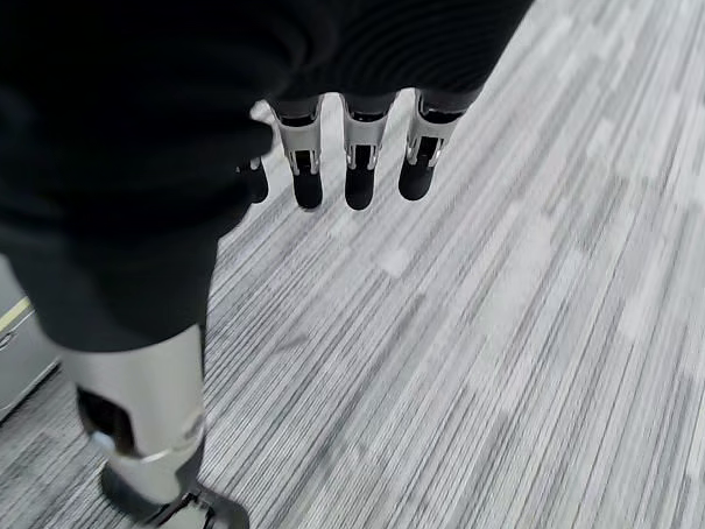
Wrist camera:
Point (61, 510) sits 37cm from the camera.
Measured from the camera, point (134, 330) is 10cm away.
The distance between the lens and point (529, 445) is 48cm.
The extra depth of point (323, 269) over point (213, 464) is 14cm.
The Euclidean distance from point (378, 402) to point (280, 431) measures 13cm.
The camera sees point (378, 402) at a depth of 48cm.
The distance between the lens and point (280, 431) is 45cm.
